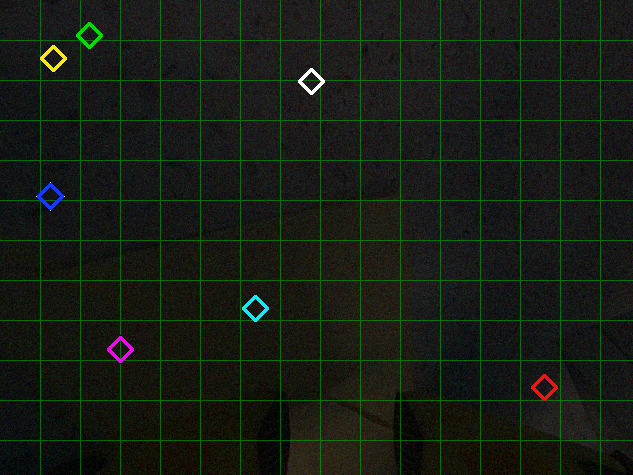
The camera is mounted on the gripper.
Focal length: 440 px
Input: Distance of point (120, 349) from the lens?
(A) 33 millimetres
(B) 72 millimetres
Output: (B)
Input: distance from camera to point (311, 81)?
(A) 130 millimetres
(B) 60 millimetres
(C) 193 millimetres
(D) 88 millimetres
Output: (D)
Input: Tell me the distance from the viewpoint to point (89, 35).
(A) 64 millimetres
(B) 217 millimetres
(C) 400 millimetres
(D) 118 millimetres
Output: (A)
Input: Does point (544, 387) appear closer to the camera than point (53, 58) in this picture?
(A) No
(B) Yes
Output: (A)
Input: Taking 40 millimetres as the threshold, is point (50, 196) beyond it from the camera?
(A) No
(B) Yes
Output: (B)
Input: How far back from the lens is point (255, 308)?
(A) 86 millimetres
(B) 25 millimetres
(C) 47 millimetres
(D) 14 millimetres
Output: (A)
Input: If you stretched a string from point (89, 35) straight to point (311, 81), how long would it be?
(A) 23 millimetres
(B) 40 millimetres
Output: (B)
